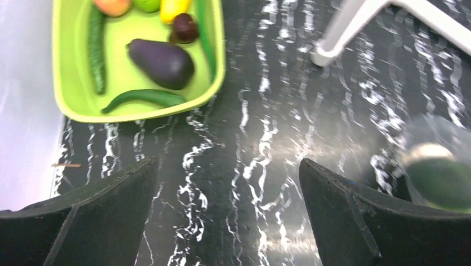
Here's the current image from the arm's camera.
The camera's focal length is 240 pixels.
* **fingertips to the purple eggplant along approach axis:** 25.6 cm
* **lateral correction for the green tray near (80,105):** left
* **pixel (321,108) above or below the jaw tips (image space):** above
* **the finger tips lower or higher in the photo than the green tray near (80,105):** lower
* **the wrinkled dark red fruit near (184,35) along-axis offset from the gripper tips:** 33.2 cm
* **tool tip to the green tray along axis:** 22.0 cm
